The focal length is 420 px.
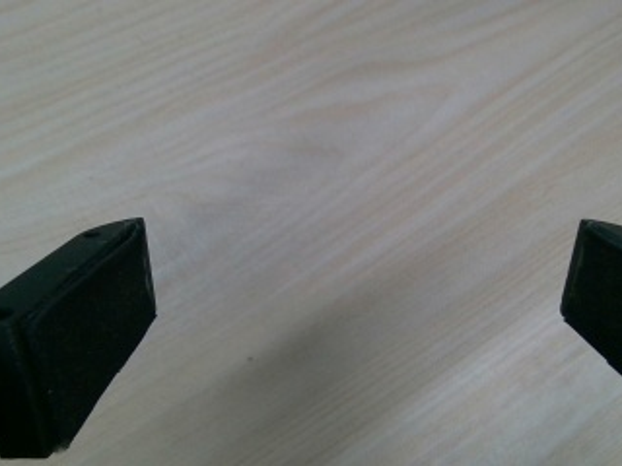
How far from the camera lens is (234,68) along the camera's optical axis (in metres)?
0.179

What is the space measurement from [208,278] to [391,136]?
90mm

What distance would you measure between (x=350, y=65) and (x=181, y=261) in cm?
10.7

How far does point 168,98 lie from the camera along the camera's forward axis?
0.574 feet

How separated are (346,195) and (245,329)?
6.2 cm

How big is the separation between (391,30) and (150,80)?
10.6 cm

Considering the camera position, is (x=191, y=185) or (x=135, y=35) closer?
(x=191, y=185)

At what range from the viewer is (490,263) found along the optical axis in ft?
0.508

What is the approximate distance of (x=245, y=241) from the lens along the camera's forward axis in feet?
0.515

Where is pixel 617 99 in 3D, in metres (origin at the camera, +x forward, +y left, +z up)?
(0.176, -0.133, 0.058)

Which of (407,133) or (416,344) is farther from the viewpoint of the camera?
(407,133)

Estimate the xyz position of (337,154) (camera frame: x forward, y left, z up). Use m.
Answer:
(0.168, -0.011, 0.031)

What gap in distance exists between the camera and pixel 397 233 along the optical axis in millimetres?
158

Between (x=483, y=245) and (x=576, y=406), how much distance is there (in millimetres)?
63

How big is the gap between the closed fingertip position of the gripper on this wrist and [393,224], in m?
0.051

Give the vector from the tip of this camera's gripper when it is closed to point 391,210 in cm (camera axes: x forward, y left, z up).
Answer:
(5.0, -1.7, 1.1)

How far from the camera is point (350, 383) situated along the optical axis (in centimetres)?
14.3

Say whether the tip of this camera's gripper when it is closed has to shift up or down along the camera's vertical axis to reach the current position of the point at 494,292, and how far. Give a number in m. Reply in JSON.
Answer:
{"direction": "down", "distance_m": 0.020}

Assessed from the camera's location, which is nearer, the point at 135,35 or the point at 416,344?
the point at 416,344

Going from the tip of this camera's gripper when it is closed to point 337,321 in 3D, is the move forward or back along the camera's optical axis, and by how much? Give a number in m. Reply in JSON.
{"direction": "forward", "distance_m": 0.037}

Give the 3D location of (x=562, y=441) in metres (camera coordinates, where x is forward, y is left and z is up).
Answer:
(0.137, -0.085, -0.070)

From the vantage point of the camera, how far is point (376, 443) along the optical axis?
0.450 ft

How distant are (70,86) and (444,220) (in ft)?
0.525

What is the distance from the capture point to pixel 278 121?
0.172 metres

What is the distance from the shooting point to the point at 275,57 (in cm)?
18.1
